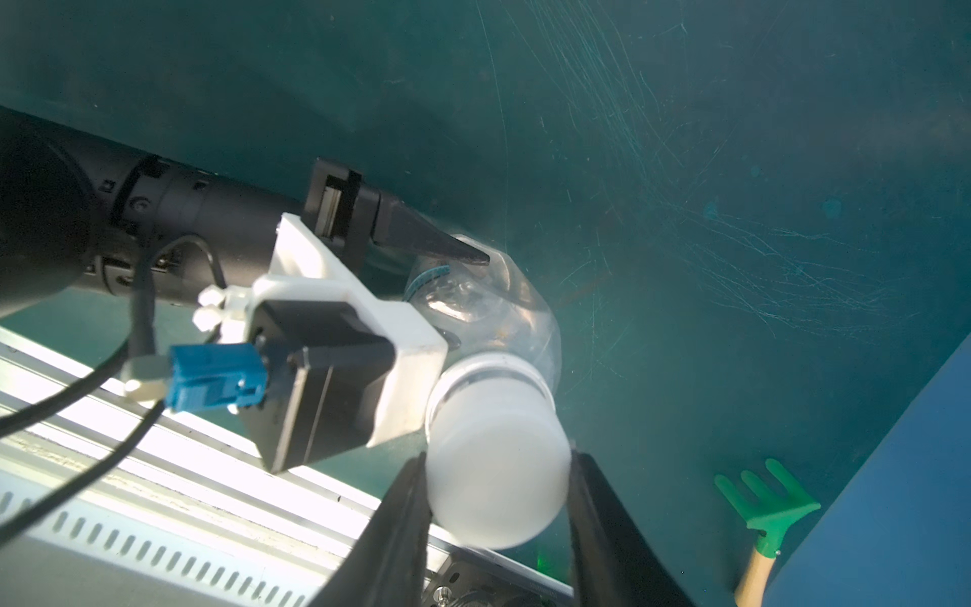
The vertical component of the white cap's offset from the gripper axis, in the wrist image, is 1 centimetre up.
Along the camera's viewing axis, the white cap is 9 centimetres out.
